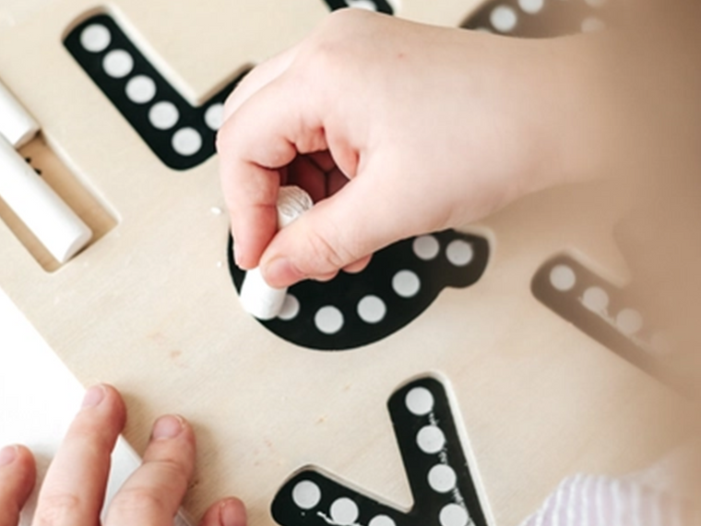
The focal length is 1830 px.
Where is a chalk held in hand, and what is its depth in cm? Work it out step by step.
Location: (254, 278)
Edges: (255, 316), (297, 186)
Span in the image = √((297 − 255)² + (316 − 186)²) = 137 px
Physical span ≈ 3.0 cm
Depth = focal length × physical span / span in the image = 1830 × 3.0 / 137 = 40.1 cm
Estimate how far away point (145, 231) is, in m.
0.417
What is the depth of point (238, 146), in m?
0.400
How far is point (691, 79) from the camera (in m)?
0.258
